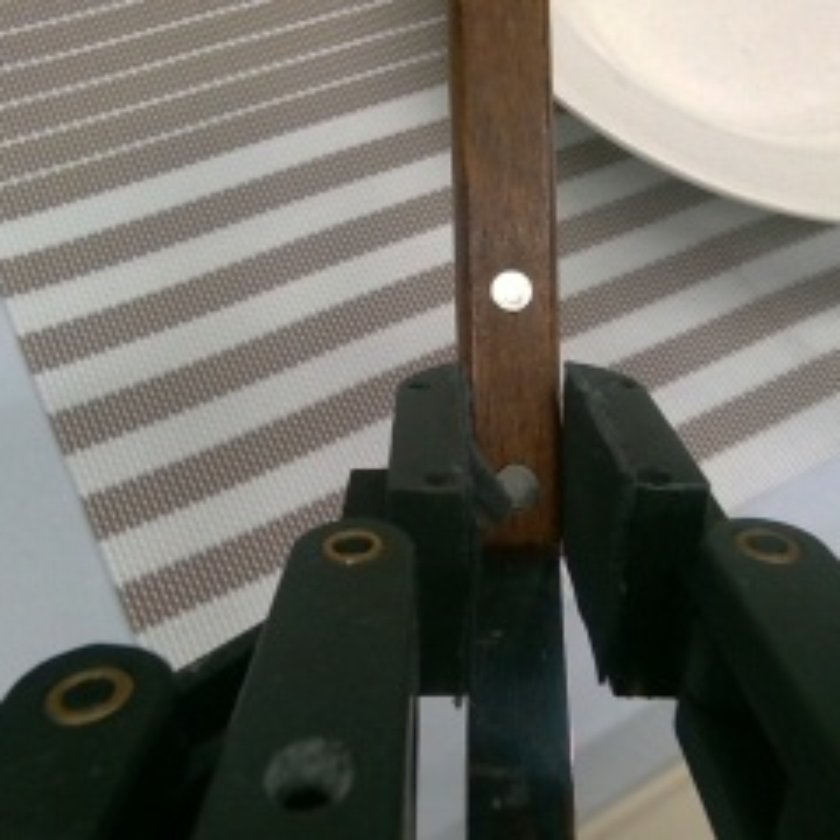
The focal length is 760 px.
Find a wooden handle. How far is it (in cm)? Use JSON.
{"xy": [526, 358], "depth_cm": 9.9}
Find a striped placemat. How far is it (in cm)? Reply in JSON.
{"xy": [197, 145], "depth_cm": 21.3}
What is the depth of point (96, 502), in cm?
17.6
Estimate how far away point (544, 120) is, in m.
0.100
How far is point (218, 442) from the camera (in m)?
0.184
